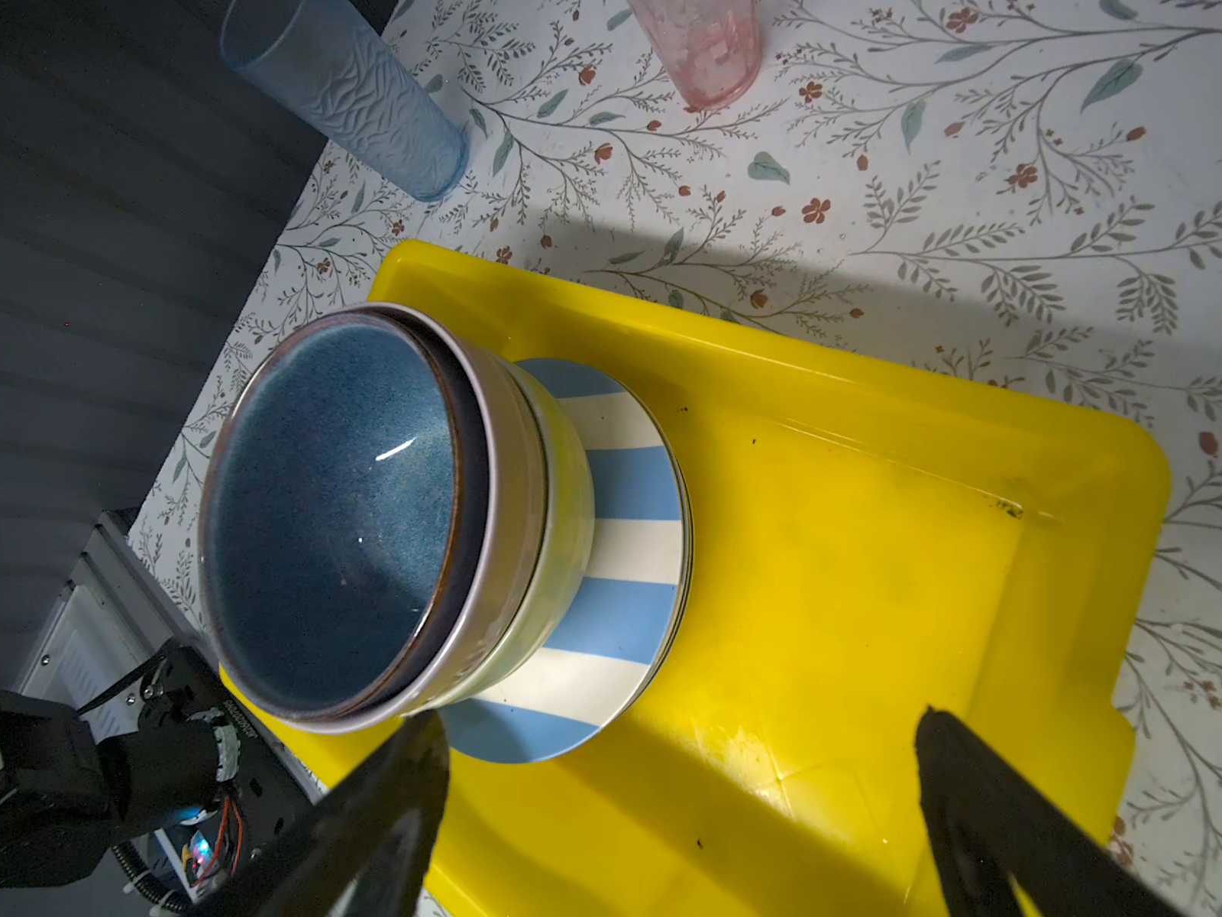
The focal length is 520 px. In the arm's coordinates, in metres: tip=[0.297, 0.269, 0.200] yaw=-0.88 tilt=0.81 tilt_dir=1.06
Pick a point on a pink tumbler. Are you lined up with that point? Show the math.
Pink tumbler: at (705, 33)
Where the gripper would land if it went straight down: (807, 653)
Error right in the picture ≈ -0.028 m
Error up in the picture ≈ 0.322 m
Picture right, in the arm's axes = (cos(yaw), sin(yaw)) = (cos(-0.88), sin(-0.88)) = (0.637, -0.771)
Picture up, in the arm's axes = (-sin(yaw), cos(yaw)) = (0.771, 0.637)
Move = error right × picture right + error up × picture up = -0.028 × (0.637, -0.771) + 0.322 × (0.771, 0.637) = (0.230, 0.227) m
Goal = tip + move = (0.297, 0.269) + (0.230, 0.227) = (0.527, 0.496) m
Distance to move = √(0.230² + 0.227²) = 0.323 m
Lined up (within 0.02 m)? 0.323 ≥ 0.02, so no
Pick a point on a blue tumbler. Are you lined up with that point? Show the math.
Blue tumbler: at (302, 49)
Where the gripper would land if it went straight down: (807, 653)
Error right in the picture ≈ -0.262 m
Error up in the picture ≈ 0.327 m
Picture right, in the arm's axes = (cos(yaw), sin(yaw)) = (cos(-0.88), sin(-0.88)) = (0.637, -0.771)
Picture up, in the arm's axes = (-sin(yaw), cos(yaw)) = (0.771, 0.637)
Move = error right × picture right + error up × picture up = -0.262 × (0.637, -0.771) + 0.327 × (0.771, 0.637) = (0.085, 0.410) m
Goal = tip + move = (0.297, 0.269) + (0.085, 0.410) = (0.382, 0.679) m
Distance to move = √(0.085² + 0.410²) = 0.419 m
Lined up (within 0.02 m)? 0.419 ≥ 0.02, so no
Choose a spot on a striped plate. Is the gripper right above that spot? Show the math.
Striped plate: at (598, 660)
Where the gripper would land if it went straight down: (807, 653)
Error right in the picture ≈ -0.095 m
Error up in the picture ≈ -0.002 m
Picture right, in the arm's axes = (cos(yaw), sin(yaw)) = (cos(-0.88), sin(-0.88)) = (0.637, -0.771)
Picture up, in the arm's axes = (-sin(yaw), cos(yaw)) = (0.771, 0.637)
Move = error right × picture right + error up × picture up = -0.095 × (0.637, -0.771) + (-0.002) × (0.771, 0.637) = (-0.062, 0.072) m
Goal = tip + move = (0.297, 0.269) + (-0.062, 0.072) = (0.235, 0.341) m
Distance to move = √((-0.062)² + 0.072²) = 0.095 m
Lined up (within 0.02 m)? 0.095 ≥ 0.02, so no
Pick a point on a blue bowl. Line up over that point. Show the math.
Blue bowl: at (348, 472)
Where the gripper would land if it went straight down: (807, 653)
Error right in the picture ≈ -0.201 m
Error up in the picture ≈ 0.080 m
Picture right, in the arm's axes = (cos(yaw), sin(yaw)) = (cos(-0.88), sin(-0.88)) = (0.637, -0.771)
Picture up, in the arm's axes = (-sin(yaw), cos(yaw)) = (0.771, 0.637)
Move = error right × picture right + error up × picture up = -0.201 × (0.637, -0.771) + 0.080 × (0.771, 0.637) = (-0.066, 0.206) m
Goal = tip + move = (0.297, 0.269) + (-0.066, 0.206) = (0.231, 0.475) m
Distance to move = √((-0.066)² + 0.206²) = 0.216 m
Lined up before moving (within 0.02 m)? 0.216 ≥ 0.02, so no
